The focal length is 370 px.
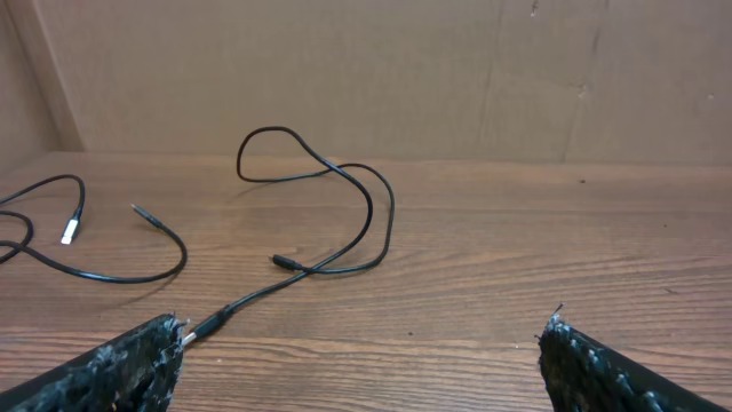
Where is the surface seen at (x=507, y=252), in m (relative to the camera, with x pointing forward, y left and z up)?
(0.401, -0.151, -0.049)

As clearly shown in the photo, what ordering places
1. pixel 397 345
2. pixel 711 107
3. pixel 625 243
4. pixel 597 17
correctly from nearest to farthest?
pixel 397 345 < pixel 625 243 < pixel 597 17 < pixel 711 107

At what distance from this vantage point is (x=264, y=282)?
359 millimetres

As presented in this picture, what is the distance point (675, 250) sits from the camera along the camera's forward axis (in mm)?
408

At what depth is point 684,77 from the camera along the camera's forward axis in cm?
55.0

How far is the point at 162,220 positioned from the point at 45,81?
36.8 centimetres

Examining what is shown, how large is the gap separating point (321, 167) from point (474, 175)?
9.26 inches

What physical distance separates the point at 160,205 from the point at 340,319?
0.314 metres

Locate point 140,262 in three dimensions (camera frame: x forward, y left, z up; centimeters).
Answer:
(38.2, 23.5, -5.8)

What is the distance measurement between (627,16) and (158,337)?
0.664 m

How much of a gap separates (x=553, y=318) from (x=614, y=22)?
1.471 feet

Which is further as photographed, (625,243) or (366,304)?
(625,243)

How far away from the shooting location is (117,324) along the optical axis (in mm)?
311

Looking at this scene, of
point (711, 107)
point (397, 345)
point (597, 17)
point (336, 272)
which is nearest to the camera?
point (397, 345)

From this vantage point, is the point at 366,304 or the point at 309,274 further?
the point at 309,274

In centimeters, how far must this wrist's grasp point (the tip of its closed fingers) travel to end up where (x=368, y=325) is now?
22.7

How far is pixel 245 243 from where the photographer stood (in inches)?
16.23

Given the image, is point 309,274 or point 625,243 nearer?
point 309,274

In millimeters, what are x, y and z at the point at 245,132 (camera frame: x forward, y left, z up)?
(613, 201, 123)

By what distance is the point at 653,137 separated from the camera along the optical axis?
0.595 m

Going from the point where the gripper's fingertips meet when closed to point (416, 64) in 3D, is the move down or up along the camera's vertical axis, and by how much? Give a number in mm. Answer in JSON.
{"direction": "up", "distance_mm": 245}

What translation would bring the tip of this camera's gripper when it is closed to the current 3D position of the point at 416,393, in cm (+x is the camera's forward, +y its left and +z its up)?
(16.5, -3.6, -9.7)

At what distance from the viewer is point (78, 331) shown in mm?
305

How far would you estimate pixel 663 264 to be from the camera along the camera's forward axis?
1.261 feet

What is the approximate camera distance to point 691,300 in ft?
1.117

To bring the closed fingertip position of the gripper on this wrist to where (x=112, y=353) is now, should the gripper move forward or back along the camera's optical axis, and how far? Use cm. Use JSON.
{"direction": "back", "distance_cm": 2.4}

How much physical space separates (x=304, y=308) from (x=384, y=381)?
0.324ft
